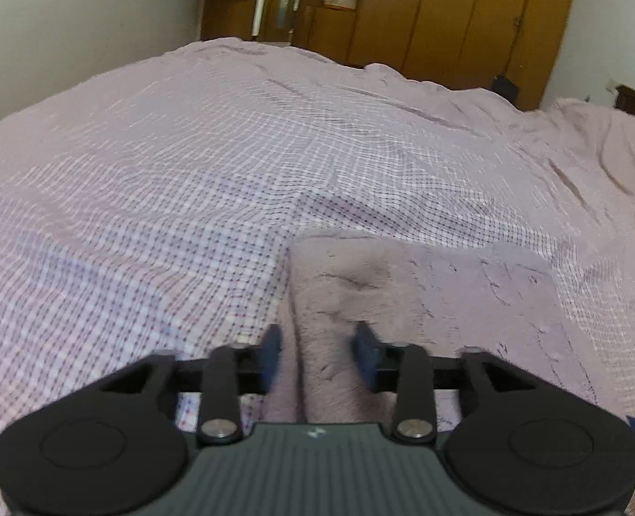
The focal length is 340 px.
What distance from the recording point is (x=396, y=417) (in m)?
0.065

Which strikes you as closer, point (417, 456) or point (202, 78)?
point (417, 456)

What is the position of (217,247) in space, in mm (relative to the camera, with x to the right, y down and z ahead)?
(-71, -7, 233)

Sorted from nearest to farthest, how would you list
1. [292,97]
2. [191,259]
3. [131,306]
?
[131,306], [191,259], [292,97]

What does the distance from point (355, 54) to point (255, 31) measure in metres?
0.906

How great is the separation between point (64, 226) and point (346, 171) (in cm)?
28.5

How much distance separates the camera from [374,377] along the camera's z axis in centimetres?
10.0

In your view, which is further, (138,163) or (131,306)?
(138,163)

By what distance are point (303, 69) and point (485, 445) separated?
100.7 centimetres

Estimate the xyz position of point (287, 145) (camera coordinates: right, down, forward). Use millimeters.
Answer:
(-36, -138, 393)

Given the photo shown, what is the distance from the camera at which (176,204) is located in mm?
256

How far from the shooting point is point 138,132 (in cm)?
35.1

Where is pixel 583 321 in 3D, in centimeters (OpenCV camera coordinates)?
(28.4, 6.8, 27.0)

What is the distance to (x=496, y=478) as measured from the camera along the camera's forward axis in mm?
43

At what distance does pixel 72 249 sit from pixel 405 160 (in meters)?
0.402

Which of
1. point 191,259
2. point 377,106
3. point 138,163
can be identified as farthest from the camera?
point 377,106

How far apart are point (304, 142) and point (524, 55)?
283.1 centimetres

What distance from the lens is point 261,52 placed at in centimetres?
97.2

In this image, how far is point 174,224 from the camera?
239mm

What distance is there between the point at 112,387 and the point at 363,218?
0.264m

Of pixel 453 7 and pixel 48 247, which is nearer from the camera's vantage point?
pixel 48 247

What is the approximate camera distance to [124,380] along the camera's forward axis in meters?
0.078

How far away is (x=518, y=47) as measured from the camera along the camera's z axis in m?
1.989
